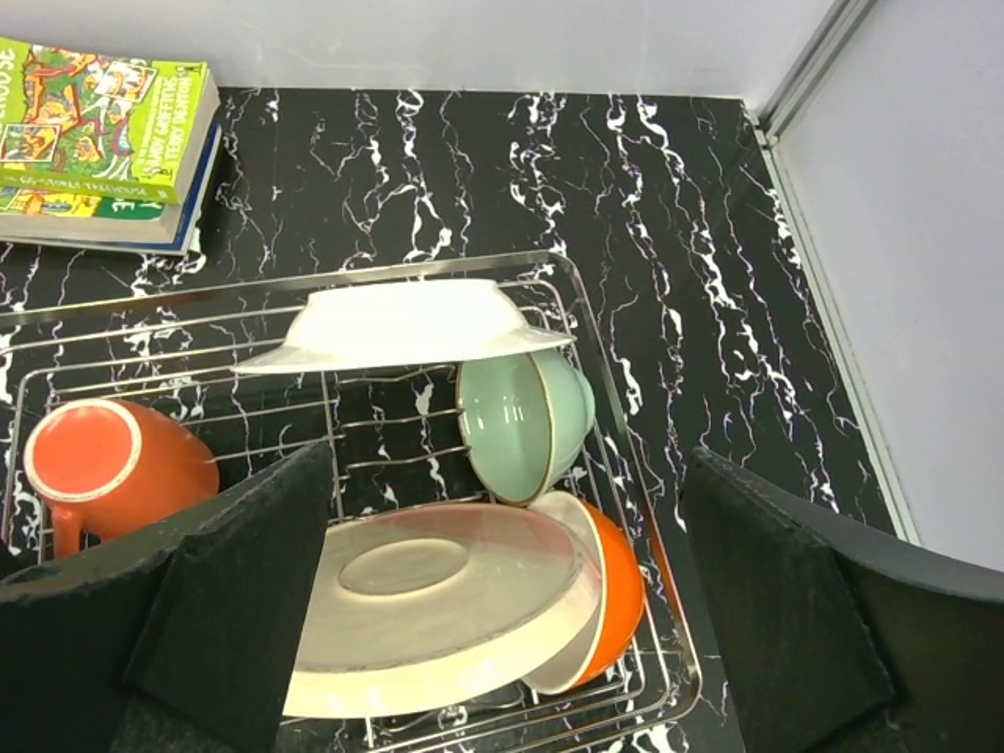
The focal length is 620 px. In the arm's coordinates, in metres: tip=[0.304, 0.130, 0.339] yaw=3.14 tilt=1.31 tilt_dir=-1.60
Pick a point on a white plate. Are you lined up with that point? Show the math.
White plate: at (441, 603)
Where the gripper would land, going straight down: (469, 571)
Error right in the image ≈ -0.014 m
Error up in the image ≈ -0.017 m
Image right, in the arm's axes = (cos(yaw), sin(yaw)) = (cos(3.14), sin(3.14)) = (-1.000, 0.002)
Image up, in the arm's axes = (-sin(yaw), cos(yaw)) = (-0.002, -1.000)
Move = error right × image right + error up × image up = -0.014 × (-1.000, 0.002) + (-0.017) × (-0.002, -1.000) = (0.014, 0.017) m
Goal = tip + move = (0.304, 0.130) + (0.014, 0.017) = (0.318, 0.147) m
Length of the move = √(0.014² + 0.017²) = 0.022 m
Lined up (within 0.02 m)? 0.022 ≥ 0.02, so no
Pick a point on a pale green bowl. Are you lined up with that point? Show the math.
Pale green bowl: at (527, 407)
Where the gripper would land, going straight down: (469, 571)
Error right in the image ≈ 0.041 m
Error up in the image ≈ 0.123 m
Image right, in the arm's axes = (cos(yaw), sin(yaw)) = (cos(3.14), sin(3.14)) = (-1.000, 0.002)
Image up, in the arm's axes = (-sin(yaw), cos(yaw)) = (-0.002, -1.000)
Move = error right × image right + error up × image up = 0.041 × (-1.000, 0.002) + 0.123 × (-0.002, -1.000) = (-0.041, -0.123) m
Goal = tip + move = (0.304, 0.130) + (-0.041, -0.123) = (0.263, 0.007) m
Length of the move = √((-0.041)² + (-0.123)²) = 0.130 m
Lined up (within 0.02 m)? 0.130 ≥ 0.02, so no
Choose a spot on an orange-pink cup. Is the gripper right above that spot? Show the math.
Orange-pink cup: at (113, 466)
Where the gripper would land, going straight down: (469, 571)
Error right in the image ≈ -0.192 m
Error up in the image ≈ 0.053 m
Image right, in the arm's axes = (cos(yaw), sin(yaw)) = (cos(3.14), sin(3.14)) = (-1.000, 0.002)
Image up, in the arm's axes = (-sin(yaw), cos(yaw)) = (-0.002, -1.000)
Move = error right × image right + error up × image up = -0.192 × (-1.000, 0.002) + 0.053 × (-0.002, -1.000) = (0.192, -0.053) m
Goal = tip + move = (0.304, 0.130) + (0.192, -0.053) = (0.496, 0.077) m
Length of the move = √(0.192² + (-0.053)²) = 0.199 m
Lined up (within 0.02 m)? 0.199 ≥ 0.02, so no
